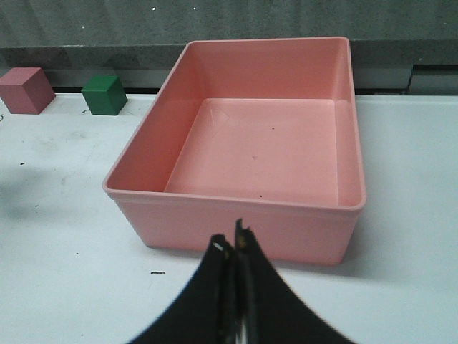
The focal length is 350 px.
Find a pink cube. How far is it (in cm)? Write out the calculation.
Pixel: (26, 91)
Endpoints: (27, 67), (27, 113)
Size in the image = 113 − 67 = 46 px
Physical size ≈ 8.2 cm
Depth = focal length × physical size / size in the image = 350 × 8.2 / 46 = 62.4 cm
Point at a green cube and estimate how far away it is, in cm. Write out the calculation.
Pixel: (104, 93)
Endpoints: (96, 75), (112, 115)
Size in the image = √((112 − 96)² + (115 − 75)²) = 43 px
Physical size ≈ 7.4 cm
Depth = focal length × physical size / size in the image = 350 × 7.4 / 43 = 60.2 cm
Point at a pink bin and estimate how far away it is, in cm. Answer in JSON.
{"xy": [247, 135], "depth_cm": 52.5}
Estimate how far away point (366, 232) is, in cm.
38.7
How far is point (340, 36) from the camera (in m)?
0.529
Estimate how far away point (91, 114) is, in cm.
62.2
